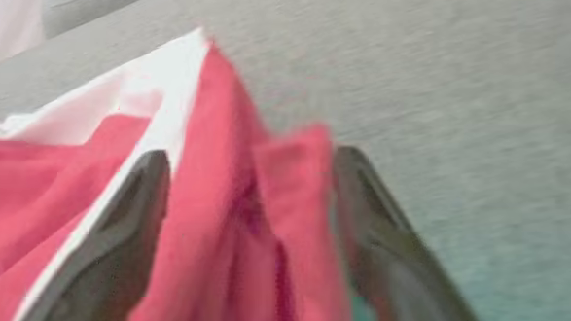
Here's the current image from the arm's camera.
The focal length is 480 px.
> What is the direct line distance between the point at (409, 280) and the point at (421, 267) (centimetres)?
around 0.3 centimetres
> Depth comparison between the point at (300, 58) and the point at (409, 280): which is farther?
the point at (300, 58)
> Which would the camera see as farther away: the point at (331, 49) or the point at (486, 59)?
the point at (331, 49)
